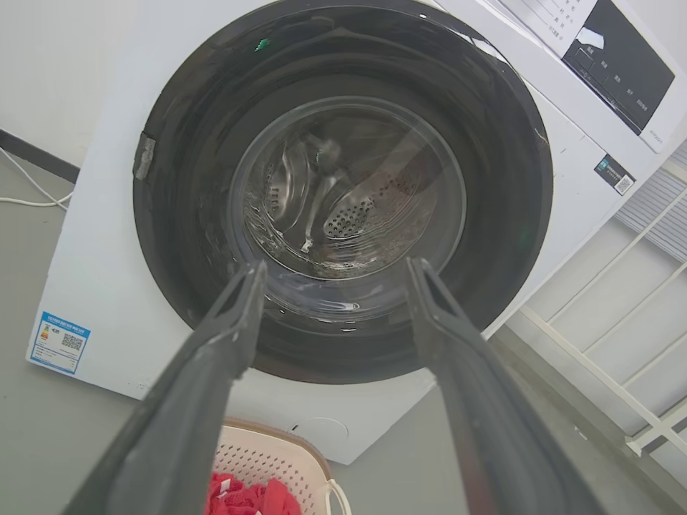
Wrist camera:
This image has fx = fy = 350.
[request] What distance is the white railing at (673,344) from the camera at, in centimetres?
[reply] Around 143.8 cm.
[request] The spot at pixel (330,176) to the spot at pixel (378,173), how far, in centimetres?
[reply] Around 6.3 cm.
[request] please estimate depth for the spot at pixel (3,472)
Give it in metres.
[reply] Around 0.439 m.
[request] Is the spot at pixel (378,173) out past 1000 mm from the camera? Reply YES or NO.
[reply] NO.
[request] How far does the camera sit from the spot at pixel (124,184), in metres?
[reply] Around 0.406 m.
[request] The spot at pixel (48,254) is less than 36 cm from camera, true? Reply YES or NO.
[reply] NO.
